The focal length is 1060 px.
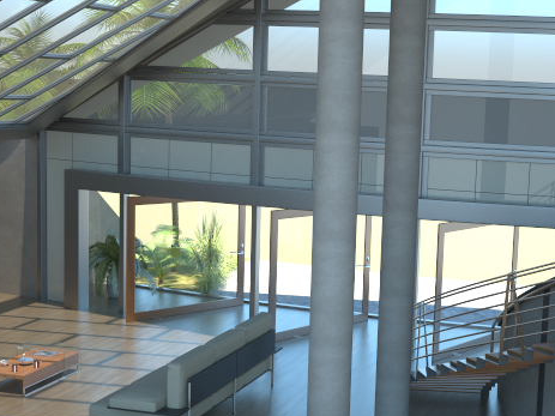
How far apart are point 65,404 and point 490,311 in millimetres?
6538

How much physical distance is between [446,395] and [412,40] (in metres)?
4.76

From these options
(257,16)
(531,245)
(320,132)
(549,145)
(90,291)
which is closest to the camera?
(320,132)

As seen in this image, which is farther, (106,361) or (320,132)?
(106,361)

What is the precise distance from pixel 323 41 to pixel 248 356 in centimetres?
503

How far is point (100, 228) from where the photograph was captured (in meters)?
20.2

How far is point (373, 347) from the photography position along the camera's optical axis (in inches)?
616

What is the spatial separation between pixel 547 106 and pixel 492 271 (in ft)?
9.12

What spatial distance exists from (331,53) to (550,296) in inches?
163

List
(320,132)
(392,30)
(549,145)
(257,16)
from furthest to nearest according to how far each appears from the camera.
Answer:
(257,16)
(549,145)
(392,30)
(320,132)

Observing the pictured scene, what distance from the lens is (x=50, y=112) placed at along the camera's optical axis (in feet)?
56.1

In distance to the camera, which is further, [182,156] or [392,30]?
[182,156]

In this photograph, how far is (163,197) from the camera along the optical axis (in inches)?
656

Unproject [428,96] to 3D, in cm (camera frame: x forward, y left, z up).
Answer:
(1498, -214, 158)

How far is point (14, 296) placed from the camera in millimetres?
18738

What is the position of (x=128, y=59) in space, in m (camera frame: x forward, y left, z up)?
(16.01, 2.15, 2.17)

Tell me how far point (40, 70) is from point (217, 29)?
2.78 metres

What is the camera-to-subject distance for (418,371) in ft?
38.1

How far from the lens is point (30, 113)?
55.6 feet

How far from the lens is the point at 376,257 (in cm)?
2367

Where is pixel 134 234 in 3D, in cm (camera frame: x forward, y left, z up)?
(1685, 218, -41)

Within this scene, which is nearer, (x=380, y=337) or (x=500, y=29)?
(x=380, y=337)

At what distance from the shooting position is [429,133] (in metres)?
15.0
